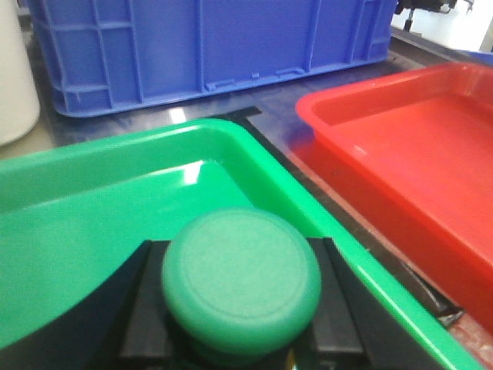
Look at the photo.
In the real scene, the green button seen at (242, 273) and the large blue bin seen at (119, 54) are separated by 31cm, point to point.
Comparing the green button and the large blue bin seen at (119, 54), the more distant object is the large blue bin.
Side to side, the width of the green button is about 4cm.
